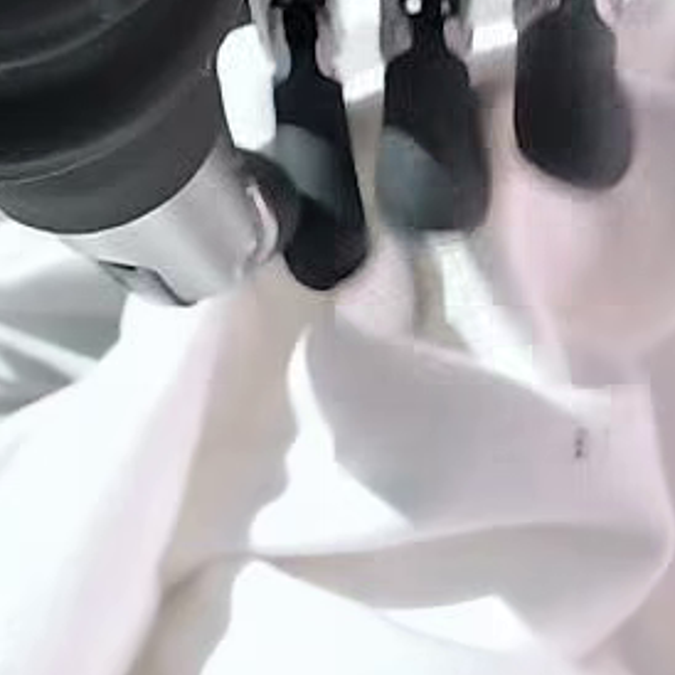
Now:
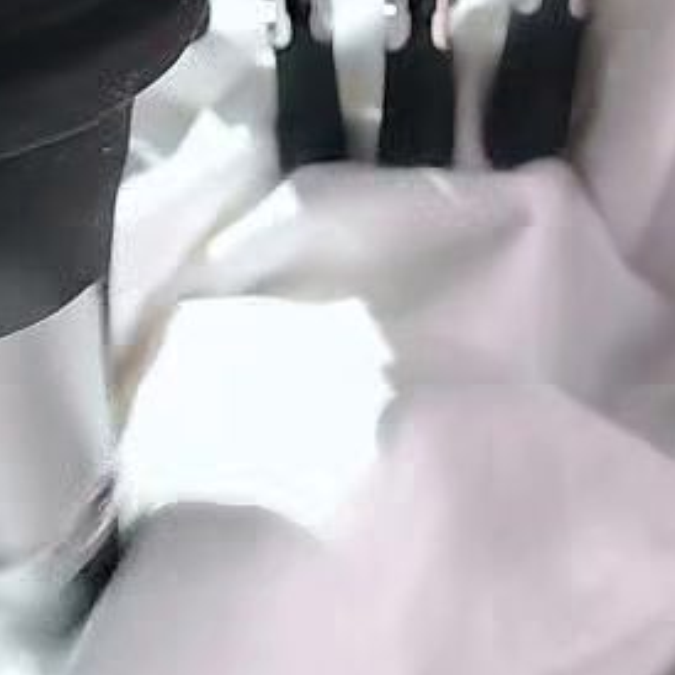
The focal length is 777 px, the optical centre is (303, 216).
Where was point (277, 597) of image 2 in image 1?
out of view
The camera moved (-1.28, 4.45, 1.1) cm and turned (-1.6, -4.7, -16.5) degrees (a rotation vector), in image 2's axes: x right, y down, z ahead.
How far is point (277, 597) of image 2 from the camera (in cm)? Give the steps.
Same point in image 1: out of view, so can't triangulate
Depth by eye ~ 8.7 cm
